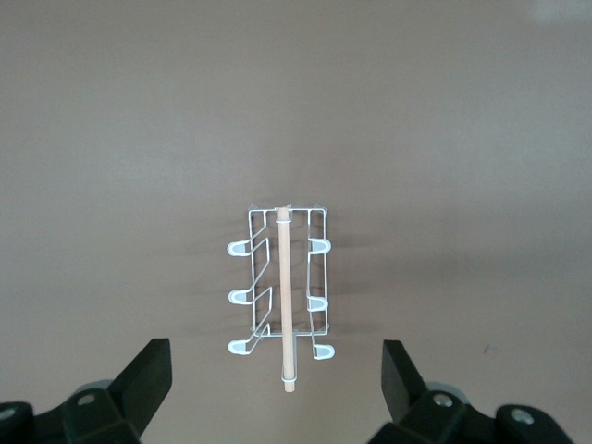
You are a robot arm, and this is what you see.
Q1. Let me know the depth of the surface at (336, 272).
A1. 64.4 centimetres

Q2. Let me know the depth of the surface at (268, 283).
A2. 64.5 centimetres

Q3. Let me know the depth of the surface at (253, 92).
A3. 60.9 centimetres

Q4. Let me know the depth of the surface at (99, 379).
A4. 66.6 centimetres

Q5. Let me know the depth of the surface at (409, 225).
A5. 63.4 centimetres

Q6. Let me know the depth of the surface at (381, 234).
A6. 63.6 centimetres

